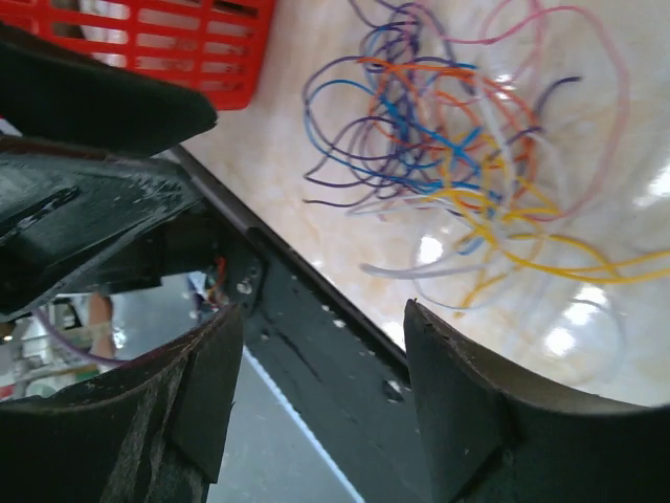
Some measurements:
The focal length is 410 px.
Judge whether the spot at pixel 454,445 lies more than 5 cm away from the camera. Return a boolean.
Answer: true
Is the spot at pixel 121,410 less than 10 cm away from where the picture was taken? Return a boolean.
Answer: true
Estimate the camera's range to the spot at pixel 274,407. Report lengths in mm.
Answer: 402 mm
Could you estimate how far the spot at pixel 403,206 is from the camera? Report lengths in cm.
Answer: 26.4 cm
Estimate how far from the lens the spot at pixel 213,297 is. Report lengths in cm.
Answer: 45.3 cm
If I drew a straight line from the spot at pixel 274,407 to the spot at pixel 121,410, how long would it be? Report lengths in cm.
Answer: 36.5 cm
